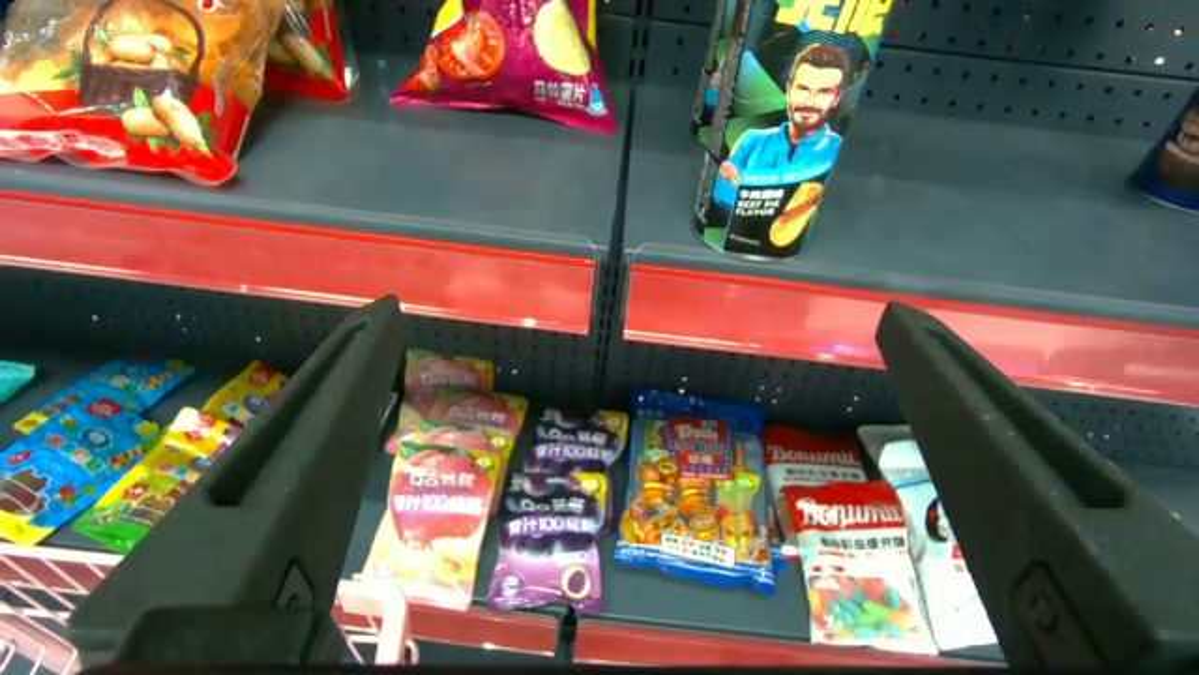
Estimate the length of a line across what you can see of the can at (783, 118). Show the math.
Real span ≈ 6.0 cm
Edge pixels: (719, 99), (842, 136)
Span in pixels = √((842 - 719)² + (136 - 99)²) = 128 px
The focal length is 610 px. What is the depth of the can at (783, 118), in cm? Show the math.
Distance = focal length × real span / span in pixels = 610 × 6.0 / 128 = 28.6 cm
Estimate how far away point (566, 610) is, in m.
0.578
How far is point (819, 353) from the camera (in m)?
0.317
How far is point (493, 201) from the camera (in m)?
0.347
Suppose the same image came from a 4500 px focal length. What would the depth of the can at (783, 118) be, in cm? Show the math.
Distance = focal length × real span / span in pixels = 4500 × 6.0 / 128 = 210.9 cm
